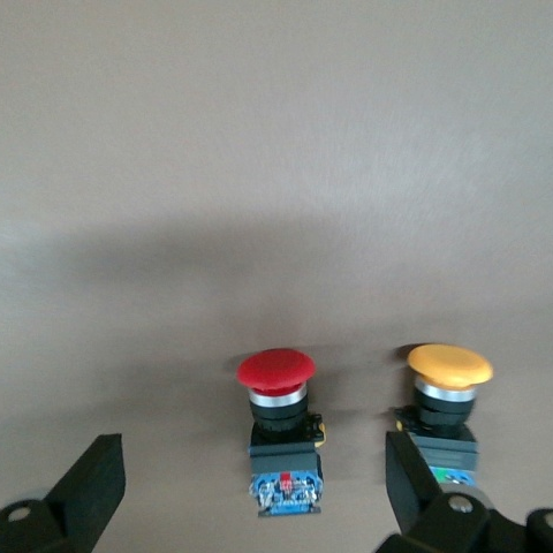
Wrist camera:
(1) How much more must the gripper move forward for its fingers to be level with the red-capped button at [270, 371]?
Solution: 51 millimetres
